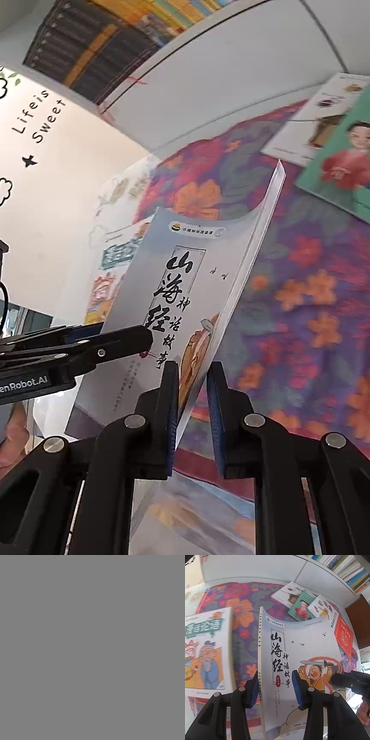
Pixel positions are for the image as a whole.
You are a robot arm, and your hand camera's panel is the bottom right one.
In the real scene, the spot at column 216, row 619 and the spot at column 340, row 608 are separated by 29.2 in, point to point.
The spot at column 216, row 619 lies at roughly 6.6 in from the camera.
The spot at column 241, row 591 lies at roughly 10.1 in from the camera.
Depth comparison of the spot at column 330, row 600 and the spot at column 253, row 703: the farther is the spot at column 330, row 600.
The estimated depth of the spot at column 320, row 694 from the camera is 2.6 in.
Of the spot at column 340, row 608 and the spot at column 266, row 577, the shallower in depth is the spot at column 266, row 577.
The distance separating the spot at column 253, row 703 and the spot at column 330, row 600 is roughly 26.9 in.
